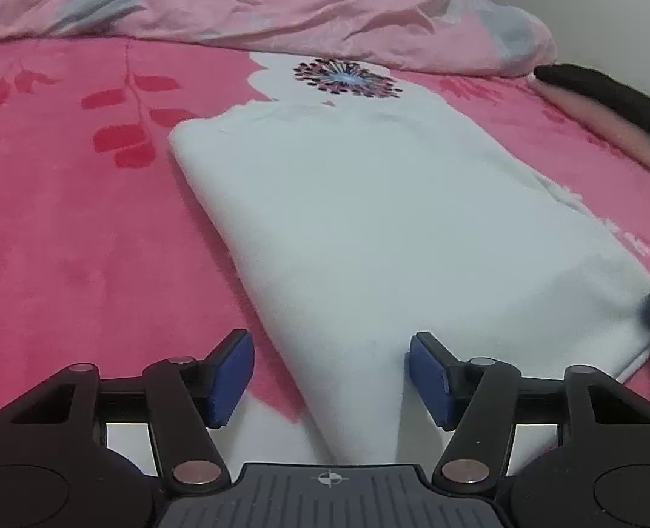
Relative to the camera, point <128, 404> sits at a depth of 3.5 inches.
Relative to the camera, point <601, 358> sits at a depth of 7.6 inches.
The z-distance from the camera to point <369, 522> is 2.2 inches.
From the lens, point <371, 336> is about 6.2 inches away.
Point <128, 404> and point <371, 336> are 3.6 inches apart.
